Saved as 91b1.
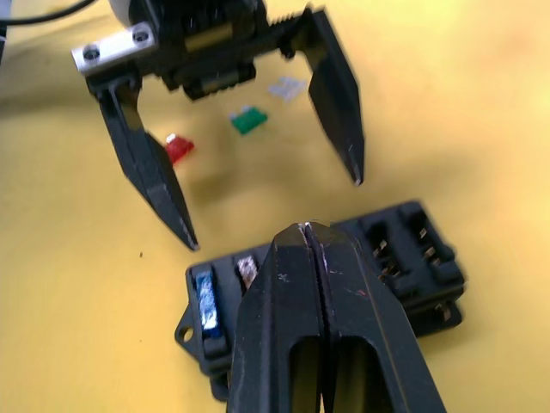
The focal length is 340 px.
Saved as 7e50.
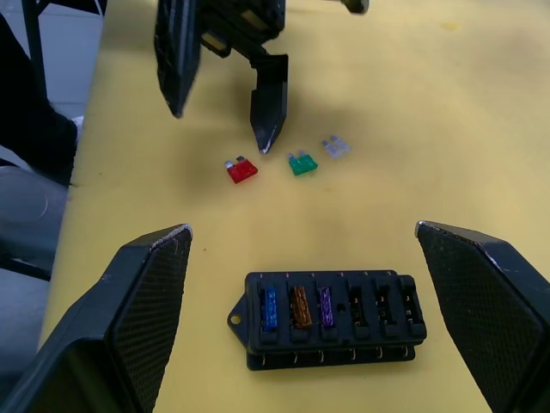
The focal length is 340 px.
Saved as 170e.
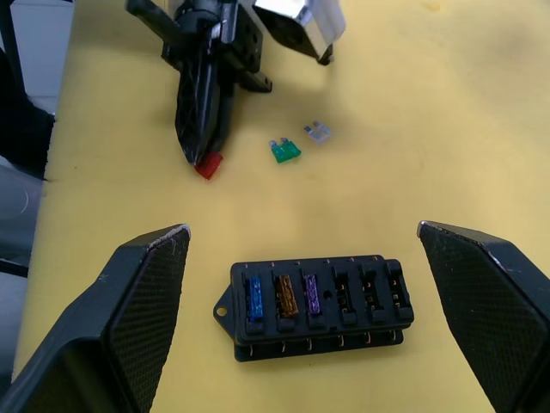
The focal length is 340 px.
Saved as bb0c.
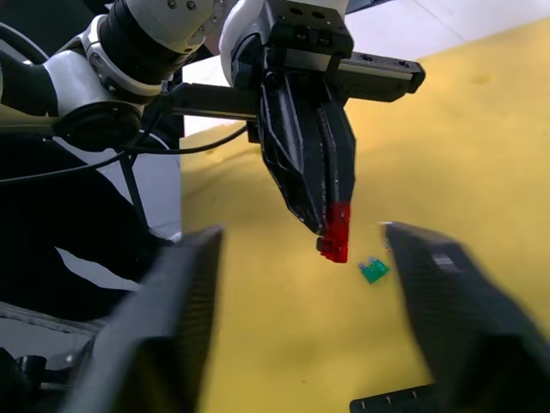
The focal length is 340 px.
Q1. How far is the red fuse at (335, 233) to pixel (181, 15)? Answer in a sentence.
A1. My estimate is 17.6 centimeters.

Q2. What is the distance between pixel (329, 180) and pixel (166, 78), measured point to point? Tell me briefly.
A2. About 20.0 centimeters.

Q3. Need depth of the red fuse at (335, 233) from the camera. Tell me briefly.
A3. Roughly 10.3 centimeters from the viewpoint.

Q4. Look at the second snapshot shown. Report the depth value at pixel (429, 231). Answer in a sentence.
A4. The depth is 9.9 centimeters.

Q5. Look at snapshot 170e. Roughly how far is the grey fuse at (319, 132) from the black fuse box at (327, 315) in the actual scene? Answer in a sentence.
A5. It comes to 14.4 centimeters.

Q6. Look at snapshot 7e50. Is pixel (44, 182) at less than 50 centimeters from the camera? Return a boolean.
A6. True

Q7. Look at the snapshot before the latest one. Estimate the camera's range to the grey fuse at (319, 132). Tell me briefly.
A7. Close to 25.7 centimeters.

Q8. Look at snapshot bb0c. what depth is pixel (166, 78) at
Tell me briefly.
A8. Maybe 25.7 centimeters.

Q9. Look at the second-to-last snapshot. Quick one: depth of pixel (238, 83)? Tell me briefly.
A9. Close to 25.1 centimeters.

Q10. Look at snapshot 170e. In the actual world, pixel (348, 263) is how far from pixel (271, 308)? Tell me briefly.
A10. Straight line: 4.9 centimeters.

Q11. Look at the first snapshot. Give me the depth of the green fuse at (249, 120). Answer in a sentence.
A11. That's 19.1 centimeters.

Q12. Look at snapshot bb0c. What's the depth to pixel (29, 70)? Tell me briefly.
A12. Somewhere near 23.5 centimeters.

